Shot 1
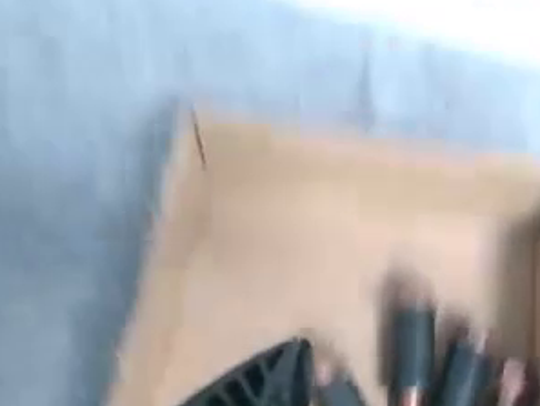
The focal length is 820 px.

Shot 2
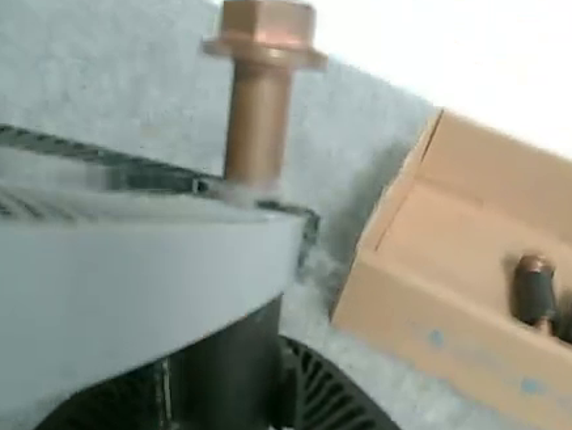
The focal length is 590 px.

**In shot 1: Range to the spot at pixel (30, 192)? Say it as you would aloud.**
Fifteen inches.

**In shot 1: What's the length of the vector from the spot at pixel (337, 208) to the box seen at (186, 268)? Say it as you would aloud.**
Three inches.

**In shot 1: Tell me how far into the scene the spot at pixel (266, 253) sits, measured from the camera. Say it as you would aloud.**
Fourteen inches.

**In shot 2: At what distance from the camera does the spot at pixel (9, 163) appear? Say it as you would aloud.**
Four inches.

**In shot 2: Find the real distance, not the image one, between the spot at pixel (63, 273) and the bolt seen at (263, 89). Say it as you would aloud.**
Two inches.

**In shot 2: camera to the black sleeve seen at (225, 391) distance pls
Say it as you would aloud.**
Four inches.

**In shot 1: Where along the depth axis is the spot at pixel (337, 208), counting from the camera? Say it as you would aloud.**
Fifteen inches.

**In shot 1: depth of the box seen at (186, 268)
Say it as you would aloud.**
Fourteen inches.

